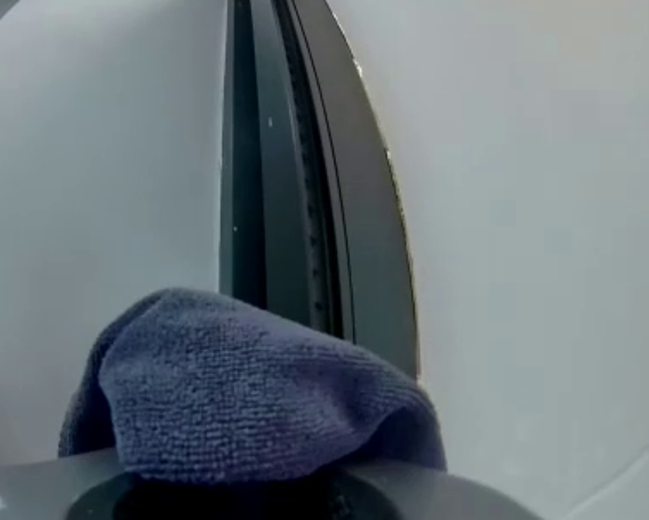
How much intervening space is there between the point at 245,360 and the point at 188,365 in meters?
0.014

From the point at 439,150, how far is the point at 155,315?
7.11 inches

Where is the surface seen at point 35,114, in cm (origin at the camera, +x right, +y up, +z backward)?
(-22.1, 13.9, -12.1)

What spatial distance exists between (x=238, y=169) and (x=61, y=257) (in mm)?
143

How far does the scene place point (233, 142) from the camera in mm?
187

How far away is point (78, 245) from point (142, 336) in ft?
0.483

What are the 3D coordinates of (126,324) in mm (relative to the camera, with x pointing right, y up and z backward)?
(-56, -17, -59)

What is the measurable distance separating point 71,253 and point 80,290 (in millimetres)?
28

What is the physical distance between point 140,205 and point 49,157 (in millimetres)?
87

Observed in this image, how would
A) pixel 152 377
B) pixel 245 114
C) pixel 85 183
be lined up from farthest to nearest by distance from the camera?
1. pixel 245 114
2. pixel 85 183
3. pixel 152 377

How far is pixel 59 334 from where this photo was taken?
0.108 meters

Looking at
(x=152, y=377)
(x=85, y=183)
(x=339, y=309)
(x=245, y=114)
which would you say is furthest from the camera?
(x=245, y=114)

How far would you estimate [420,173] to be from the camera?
0.577 ft

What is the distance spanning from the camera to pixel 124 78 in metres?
0.183

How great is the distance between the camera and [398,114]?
193mm

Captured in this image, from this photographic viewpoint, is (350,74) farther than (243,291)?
Yes

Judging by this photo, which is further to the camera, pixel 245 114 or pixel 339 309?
pixel 245 114

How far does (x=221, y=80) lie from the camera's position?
0.248 meters

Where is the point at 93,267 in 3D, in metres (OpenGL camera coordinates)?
(-0.156, 0.001, -0.134)

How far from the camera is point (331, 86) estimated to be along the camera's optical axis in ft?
0.595

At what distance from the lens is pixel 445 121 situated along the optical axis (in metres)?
0.164

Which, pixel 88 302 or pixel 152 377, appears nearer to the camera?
pixel 152 377

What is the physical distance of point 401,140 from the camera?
0.189m
